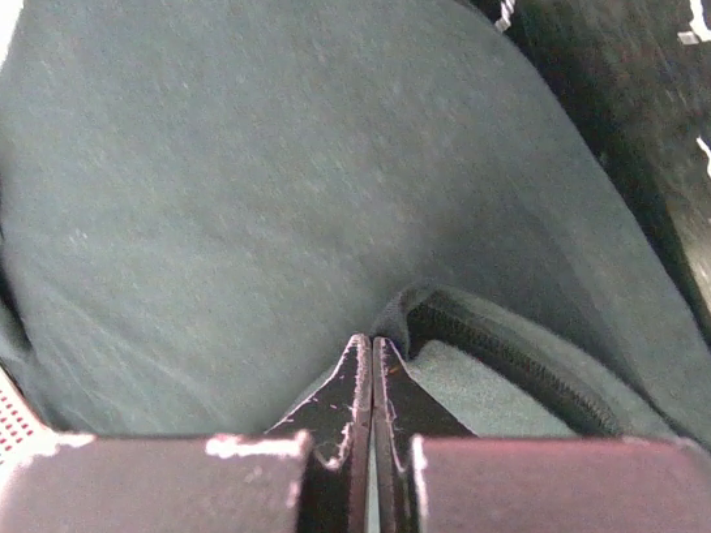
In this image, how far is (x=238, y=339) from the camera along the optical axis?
296 millimetres

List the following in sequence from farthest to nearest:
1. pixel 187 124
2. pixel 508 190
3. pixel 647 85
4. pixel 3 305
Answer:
pixel 3 305 → pixel 187 124 → pixel 508 190 → pixel 647 85

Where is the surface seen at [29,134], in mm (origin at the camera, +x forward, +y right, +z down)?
(330, -205, -83)

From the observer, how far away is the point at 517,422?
0.183 m

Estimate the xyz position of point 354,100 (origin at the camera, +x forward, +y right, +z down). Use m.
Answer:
(0.178, 0.000, -0.057)

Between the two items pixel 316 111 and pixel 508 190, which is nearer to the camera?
pixel 508 190

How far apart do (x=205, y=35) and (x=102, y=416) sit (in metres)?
0.436

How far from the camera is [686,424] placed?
0.144 m

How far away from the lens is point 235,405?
33.6 centimetres

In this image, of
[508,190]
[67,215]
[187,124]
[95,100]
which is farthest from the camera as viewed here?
[67,215]

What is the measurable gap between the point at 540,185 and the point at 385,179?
0.187 feet

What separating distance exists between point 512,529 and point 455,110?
142 millimetres

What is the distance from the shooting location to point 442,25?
14.8 cm

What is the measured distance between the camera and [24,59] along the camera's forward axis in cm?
29.3

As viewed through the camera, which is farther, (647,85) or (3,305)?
(3,305)

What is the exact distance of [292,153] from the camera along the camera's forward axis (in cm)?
20.7

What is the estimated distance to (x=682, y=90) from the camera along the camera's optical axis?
0.123m

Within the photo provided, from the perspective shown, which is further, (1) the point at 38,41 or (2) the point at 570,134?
(1) the point at 38,41

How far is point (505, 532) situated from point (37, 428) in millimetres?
765

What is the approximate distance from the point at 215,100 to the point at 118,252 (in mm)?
158

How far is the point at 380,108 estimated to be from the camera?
0.173 meters

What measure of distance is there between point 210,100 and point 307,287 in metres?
0.091

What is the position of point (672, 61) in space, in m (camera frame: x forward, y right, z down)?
(0.121, 0.077, -0.050)
